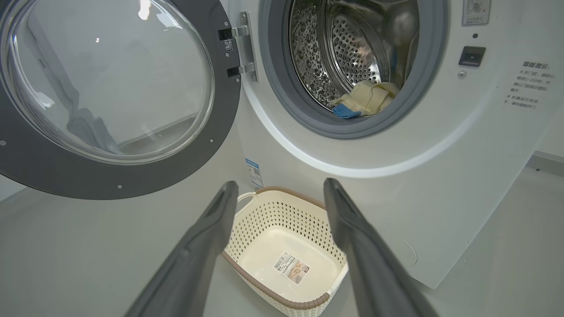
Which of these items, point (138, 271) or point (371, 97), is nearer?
point (371, 97)

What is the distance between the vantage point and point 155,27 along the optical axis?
369 mm

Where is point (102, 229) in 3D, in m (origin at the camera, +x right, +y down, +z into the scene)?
(-0.603, 0.248, 0.725)

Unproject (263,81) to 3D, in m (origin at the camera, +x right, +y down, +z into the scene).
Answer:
(-0.036, -0.176, 0.502)

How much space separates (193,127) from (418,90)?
42.7 centimetres

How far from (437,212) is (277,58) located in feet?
1.372

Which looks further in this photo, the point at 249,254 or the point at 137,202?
the point at 137,202

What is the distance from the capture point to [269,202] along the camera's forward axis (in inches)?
23.76

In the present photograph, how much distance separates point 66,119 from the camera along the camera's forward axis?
34.7cm

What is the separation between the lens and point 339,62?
2.217ft

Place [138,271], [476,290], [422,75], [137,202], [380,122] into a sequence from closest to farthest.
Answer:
1. [422,75]
2. [380,122]
3. [476,290]
4. [138,271]
5. [137,202]

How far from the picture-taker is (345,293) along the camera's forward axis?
0.478 m

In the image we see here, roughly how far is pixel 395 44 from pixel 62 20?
29.06 inches

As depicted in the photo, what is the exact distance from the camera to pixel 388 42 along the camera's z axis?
24.60 inches

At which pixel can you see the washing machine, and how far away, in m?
(441, 176), 0.314 m

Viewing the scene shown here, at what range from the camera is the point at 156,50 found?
1.262 feet

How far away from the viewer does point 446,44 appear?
0.250m

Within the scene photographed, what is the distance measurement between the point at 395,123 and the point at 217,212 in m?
0.343

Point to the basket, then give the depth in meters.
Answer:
(282, 215), 0.620 meters
